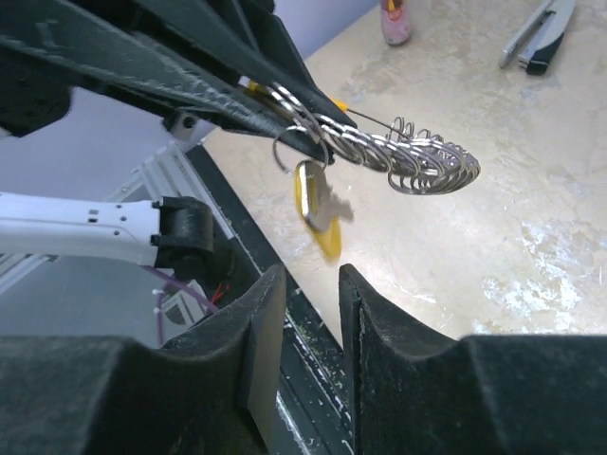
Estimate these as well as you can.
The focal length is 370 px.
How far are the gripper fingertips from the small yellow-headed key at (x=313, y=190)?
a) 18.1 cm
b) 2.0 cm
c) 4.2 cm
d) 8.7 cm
c
